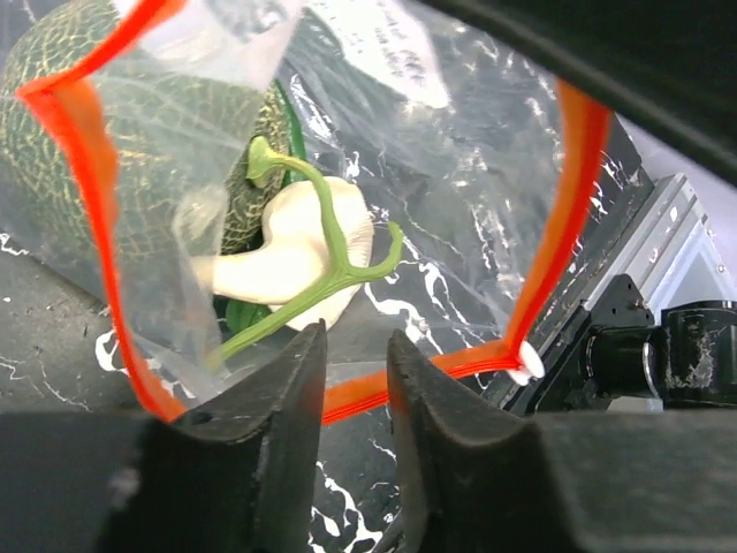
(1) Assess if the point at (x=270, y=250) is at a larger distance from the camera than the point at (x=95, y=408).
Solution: No
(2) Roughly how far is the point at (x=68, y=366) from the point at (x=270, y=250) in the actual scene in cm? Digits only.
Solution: 13.0
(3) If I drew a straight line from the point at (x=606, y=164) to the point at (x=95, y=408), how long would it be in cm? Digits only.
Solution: 51.6
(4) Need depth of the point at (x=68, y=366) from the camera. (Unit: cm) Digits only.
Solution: 23.1
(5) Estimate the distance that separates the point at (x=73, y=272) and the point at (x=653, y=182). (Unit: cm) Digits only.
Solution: 60.3
